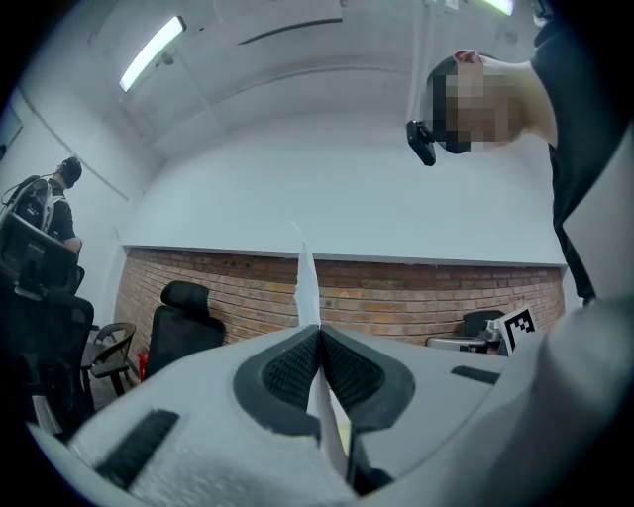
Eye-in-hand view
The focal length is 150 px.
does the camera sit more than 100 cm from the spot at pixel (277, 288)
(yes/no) No
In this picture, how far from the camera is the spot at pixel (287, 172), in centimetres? 99.8 cm
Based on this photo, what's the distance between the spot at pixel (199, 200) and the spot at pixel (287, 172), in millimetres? 853 mm
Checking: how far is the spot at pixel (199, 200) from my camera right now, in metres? 1.098 m
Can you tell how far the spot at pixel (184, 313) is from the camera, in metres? 0.733 m
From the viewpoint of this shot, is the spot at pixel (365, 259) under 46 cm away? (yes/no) No
